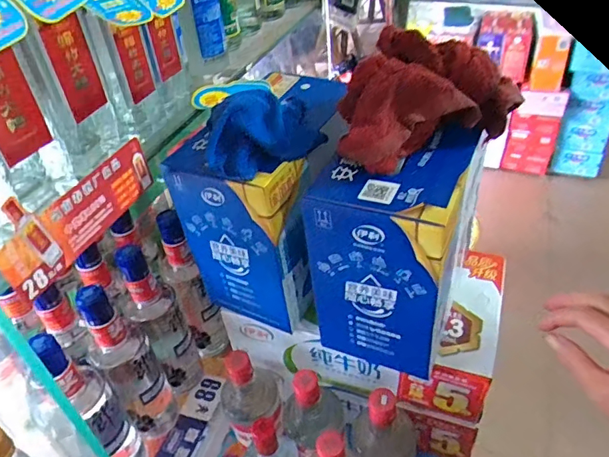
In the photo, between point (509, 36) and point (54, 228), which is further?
point (509, 36)

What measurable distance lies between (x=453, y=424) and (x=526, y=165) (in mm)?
1941

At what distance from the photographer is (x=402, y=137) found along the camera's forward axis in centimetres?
44.2

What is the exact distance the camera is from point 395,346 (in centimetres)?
52.1

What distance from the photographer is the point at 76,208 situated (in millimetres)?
417

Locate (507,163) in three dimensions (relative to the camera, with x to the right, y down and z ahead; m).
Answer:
(0.991, -0.316, 2.370)

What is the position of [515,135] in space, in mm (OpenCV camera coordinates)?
(918, -406, 2113)

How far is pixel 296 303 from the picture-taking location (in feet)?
1.912

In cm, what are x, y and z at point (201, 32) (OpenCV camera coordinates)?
(-12.7, -24.2, 59.8)

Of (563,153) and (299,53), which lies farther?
(299,53)

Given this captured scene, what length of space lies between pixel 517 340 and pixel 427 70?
2.434 ft

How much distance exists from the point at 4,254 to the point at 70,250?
0.195 feet

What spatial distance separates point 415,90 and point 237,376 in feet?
1.257

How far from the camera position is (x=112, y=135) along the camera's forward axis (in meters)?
0.490

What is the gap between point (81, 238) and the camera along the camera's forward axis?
1.403 feet

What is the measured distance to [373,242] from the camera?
17.05 inches

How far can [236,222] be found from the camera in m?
0.504

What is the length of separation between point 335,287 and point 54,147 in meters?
0.293

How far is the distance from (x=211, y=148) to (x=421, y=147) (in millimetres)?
203

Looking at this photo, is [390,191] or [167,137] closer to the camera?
[390,191]

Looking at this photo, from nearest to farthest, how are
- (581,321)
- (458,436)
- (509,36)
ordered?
1. (581,321)
2. (458,436)
3. (509,36)

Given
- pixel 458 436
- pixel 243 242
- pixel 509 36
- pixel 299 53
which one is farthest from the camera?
pixel 299 53

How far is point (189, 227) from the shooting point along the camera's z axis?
1.819 feet
